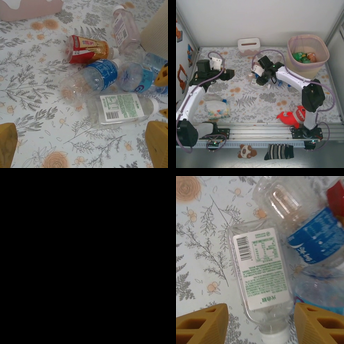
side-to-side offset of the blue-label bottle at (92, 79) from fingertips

Right by 24 mm

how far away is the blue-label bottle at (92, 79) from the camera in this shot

Approx. 317 mm

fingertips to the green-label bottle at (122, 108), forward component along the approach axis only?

Approx. 195 mm

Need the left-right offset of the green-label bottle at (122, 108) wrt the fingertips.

Right by 87 mm

